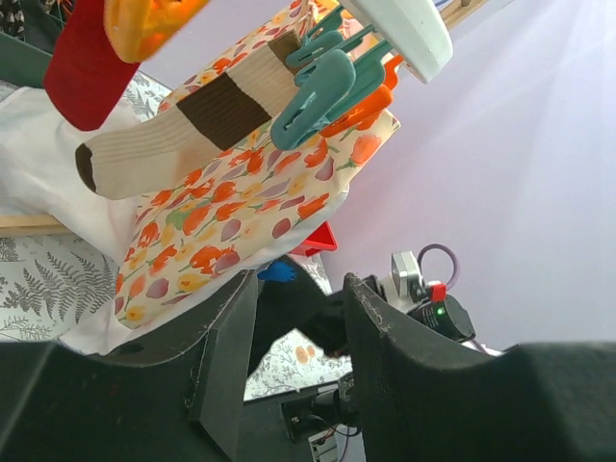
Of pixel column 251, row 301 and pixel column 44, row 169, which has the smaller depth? pixel column 251, row 301
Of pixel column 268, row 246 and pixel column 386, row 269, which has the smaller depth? pixel column 268, row 246
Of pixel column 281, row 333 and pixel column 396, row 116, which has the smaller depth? pixel column 281, row 333
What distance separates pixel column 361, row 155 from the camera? 310 mm
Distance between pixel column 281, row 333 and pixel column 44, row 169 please 376 mm
